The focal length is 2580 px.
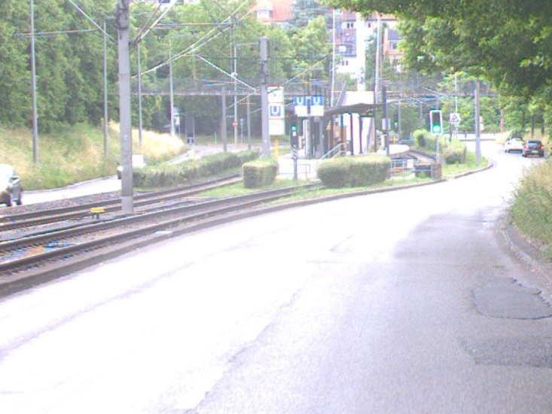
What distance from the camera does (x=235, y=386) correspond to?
17.5 metres

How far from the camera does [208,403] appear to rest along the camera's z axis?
1627cm

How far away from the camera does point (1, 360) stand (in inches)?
785

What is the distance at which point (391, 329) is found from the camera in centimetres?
2341

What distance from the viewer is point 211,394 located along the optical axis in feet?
55.4

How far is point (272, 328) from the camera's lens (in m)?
23.3
